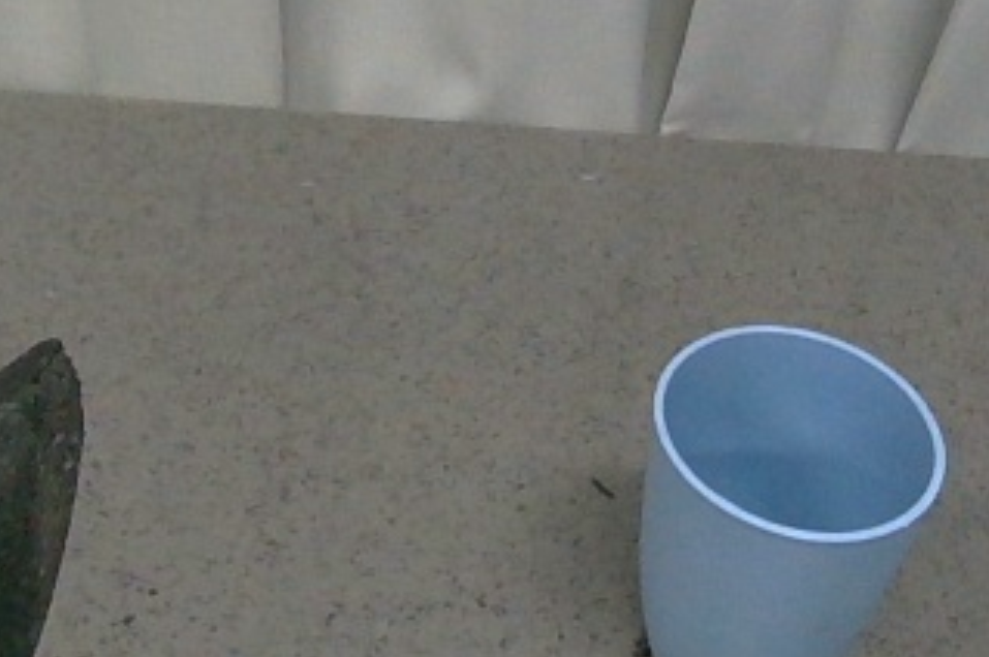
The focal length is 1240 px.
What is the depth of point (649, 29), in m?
0.633
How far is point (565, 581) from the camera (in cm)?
41.5
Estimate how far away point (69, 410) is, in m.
0.098
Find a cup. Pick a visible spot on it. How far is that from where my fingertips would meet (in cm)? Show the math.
Where the fingertips would meet: at (598, 385), depth ≈ 10.2 cm
Cup: at (795, 469), depth ≈ 39.0 cm
Ahead = object depth - fingertip depth = 39.0 - 10.2 = 28.8 cm
Right of the fingertips ≈ 9.2 cm
Down from the fingertips ≈ 7.9 cm
Straight-line distance = √(ahead² + right² + down²) = √(28.8² + 9.2² + 7.9²) = 31.2 cm
